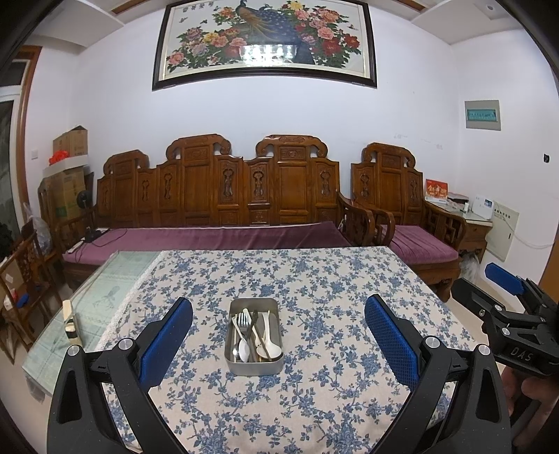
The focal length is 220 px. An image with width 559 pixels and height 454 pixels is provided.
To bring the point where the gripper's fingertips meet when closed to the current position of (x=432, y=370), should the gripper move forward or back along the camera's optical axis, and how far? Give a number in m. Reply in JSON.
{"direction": "back", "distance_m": 0.081}

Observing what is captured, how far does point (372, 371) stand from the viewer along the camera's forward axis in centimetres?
37.8

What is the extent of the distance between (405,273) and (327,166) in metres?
1.023

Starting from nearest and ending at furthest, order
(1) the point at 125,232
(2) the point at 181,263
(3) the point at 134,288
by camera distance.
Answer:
(3) the point at 134,288, (2) the point at 181,263, (1) the point at 125,232

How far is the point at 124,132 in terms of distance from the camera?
52.28 inches

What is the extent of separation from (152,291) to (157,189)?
1.133 m

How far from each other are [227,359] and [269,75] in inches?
67.15

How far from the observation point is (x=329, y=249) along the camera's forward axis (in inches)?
36.87

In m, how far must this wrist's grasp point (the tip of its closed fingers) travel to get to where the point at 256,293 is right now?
0.545

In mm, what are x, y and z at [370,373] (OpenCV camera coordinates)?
(203, 301, 376)

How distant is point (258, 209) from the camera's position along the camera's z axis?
152.4cm

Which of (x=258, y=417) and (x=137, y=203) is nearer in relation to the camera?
(x=258, y=417)

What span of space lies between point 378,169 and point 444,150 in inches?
32.68

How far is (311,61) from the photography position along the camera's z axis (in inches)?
47.82

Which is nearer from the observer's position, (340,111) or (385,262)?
(385,262)

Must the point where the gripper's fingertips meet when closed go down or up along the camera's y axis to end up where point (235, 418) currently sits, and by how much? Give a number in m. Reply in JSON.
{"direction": "down", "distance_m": 0.301}

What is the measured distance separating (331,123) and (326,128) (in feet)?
0.209

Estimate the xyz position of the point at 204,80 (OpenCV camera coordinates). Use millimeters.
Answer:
(-572, -1201, 1241)

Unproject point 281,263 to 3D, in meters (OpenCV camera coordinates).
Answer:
(0.010, 0.099, 0.827)

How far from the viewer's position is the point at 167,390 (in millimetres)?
320

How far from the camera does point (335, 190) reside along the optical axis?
5.032 ft

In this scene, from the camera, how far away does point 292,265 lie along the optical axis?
0.815m

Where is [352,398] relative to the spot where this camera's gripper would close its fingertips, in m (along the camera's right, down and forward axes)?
(0.147, 0.287, 0.192)

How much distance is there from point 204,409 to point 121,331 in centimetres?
33.7

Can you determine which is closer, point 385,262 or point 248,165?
point 385,262

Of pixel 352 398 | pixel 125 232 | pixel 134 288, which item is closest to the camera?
pixel 352 398

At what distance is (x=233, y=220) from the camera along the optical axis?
1.524 m
